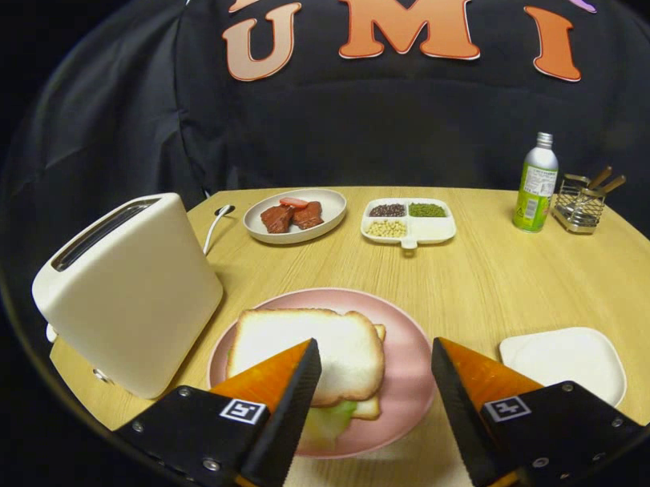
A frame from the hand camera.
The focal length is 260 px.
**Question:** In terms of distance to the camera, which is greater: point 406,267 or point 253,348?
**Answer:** point 406,267

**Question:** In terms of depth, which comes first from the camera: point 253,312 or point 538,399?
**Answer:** point 538,399

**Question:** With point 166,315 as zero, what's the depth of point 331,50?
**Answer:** 12.1 inches

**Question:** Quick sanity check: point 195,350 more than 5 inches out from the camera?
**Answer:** yes

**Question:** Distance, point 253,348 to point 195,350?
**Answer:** 5.5 inches

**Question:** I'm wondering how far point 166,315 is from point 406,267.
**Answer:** 12.5 inches

